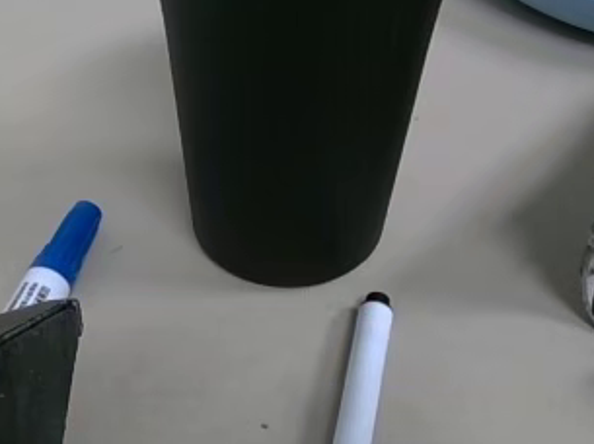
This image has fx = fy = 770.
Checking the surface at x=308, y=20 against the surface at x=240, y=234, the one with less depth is the surface at x=308, y=20.
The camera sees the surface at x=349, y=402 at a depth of 18 centimeters.
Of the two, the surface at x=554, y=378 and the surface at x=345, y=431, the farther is the surface at x=554, y=378.
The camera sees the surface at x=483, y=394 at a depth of 19 centimeters.
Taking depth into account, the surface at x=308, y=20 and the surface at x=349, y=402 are 8 centimeters apart.
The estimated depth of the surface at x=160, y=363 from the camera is 19 centimeters.
